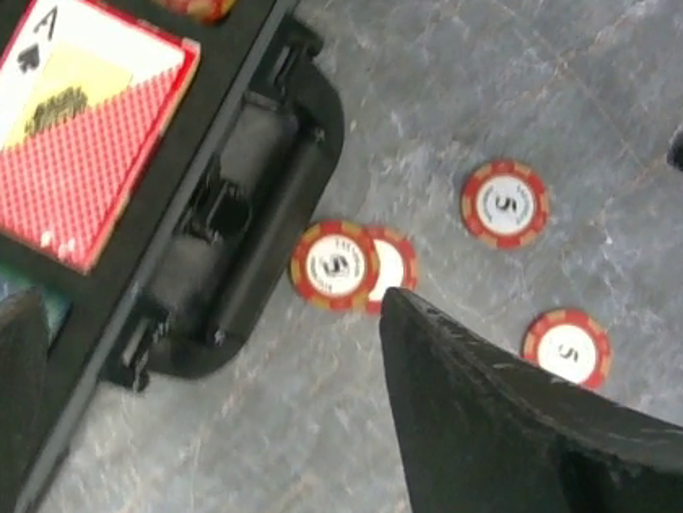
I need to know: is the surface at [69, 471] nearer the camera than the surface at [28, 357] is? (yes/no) No.
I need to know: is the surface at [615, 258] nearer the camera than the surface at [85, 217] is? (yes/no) No.
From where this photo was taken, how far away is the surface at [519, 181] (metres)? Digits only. 0.337
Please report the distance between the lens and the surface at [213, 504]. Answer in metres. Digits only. 0.315
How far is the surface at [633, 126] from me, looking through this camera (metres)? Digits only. 0.350
